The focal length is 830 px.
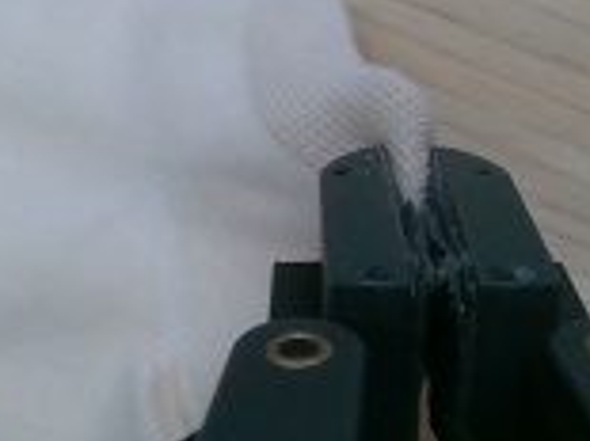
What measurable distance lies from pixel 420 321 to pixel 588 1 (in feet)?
0.279

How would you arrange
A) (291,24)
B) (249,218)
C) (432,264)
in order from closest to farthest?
1. (432,264)
2. (249,218)
3. (291,24)

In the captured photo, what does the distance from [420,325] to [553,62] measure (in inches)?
2.86

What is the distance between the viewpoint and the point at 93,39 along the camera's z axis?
0.448ft

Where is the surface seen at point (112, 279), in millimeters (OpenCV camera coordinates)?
(-23, 7, 107)

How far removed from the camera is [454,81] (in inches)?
5.38

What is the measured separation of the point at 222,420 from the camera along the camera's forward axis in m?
0.063

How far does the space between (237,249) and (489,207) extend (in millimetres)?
35

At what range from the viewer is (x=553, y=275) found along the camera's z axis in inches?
2.93

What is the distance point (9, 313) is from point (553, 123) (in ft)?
0.279

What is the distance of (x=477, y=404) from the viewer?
7.6 centimetres

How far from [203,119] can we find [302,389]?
0.061 meters

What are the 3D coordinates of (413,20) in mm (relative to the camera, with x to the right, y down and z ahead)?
(21, -35, 144)

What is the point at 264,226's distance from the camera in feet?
0.354

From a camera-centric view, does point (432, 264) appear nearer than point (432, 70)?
Yes

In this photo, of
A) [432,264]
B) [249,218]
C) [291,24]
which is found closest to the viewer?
[432,264]

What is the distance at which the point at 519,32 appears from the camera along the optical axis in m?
0.139

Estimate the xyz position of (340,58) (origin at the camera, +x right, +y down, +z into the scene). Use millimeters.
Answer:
(7, -24, 123)

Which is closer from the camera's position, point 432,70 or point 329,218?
point 329,218

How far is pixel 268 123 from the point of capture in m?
0.116

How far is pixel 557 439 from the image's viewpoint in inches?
2.81

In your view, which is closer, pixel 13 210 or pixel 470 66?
pixel 13 210
